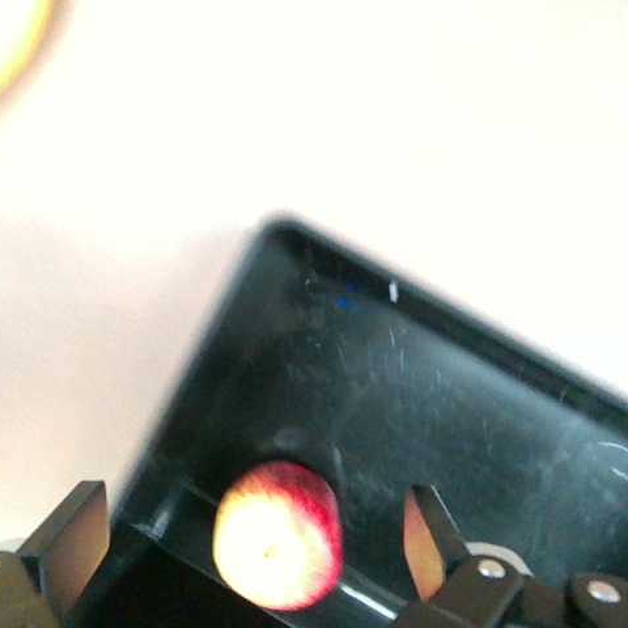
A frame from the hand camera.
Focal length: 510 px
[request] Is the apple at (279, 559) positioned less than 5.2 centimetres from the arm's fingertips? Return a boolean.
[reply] false
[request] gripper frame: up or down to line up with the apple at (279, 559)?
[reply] down
